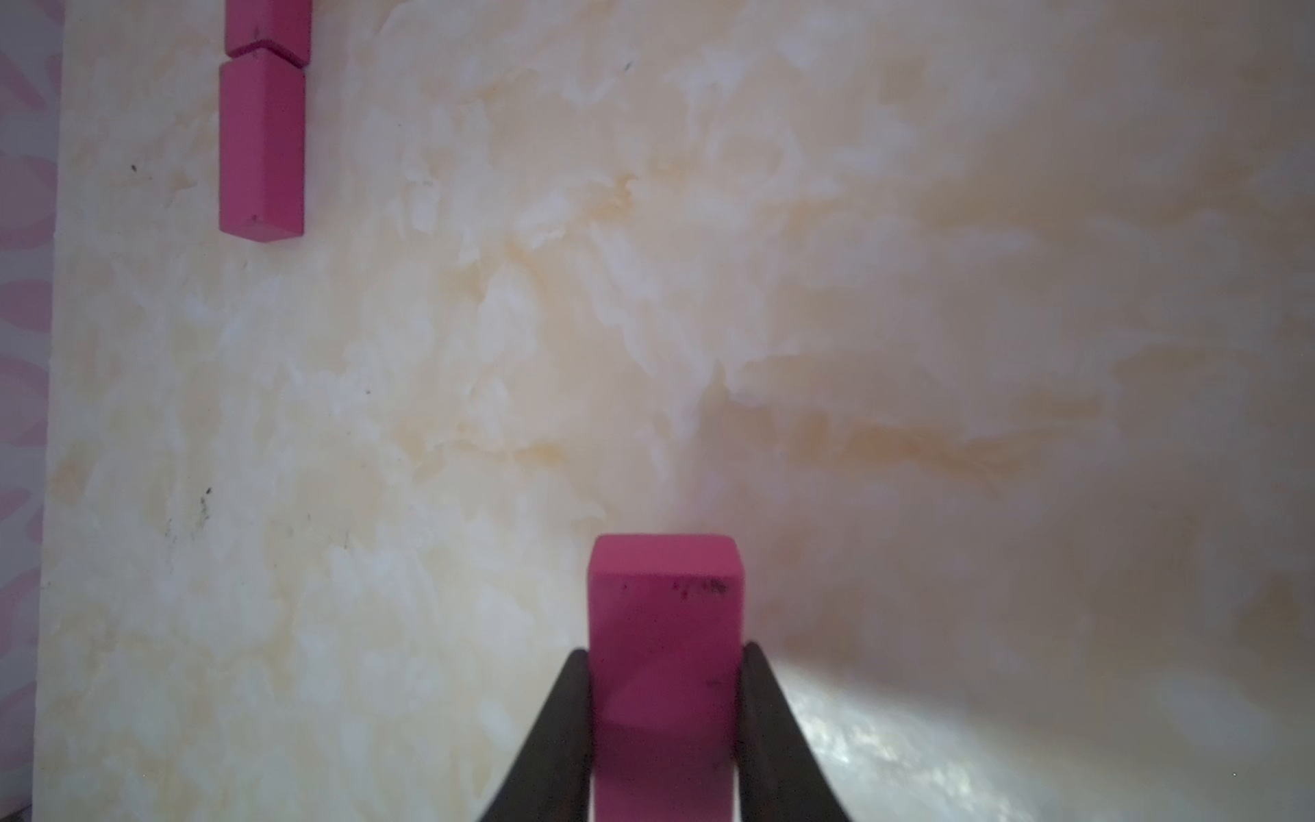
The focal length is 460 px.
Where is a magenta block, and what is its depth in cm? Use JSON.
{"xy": [664, 583], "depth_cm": 7.8}
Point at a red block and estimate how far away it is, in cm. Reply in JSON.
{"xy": [262, 83], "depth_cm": 17.1}
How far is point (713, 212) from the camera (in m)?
0.125
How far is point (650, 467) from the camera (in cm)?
13.2
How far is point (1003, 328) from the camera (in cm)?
10.1
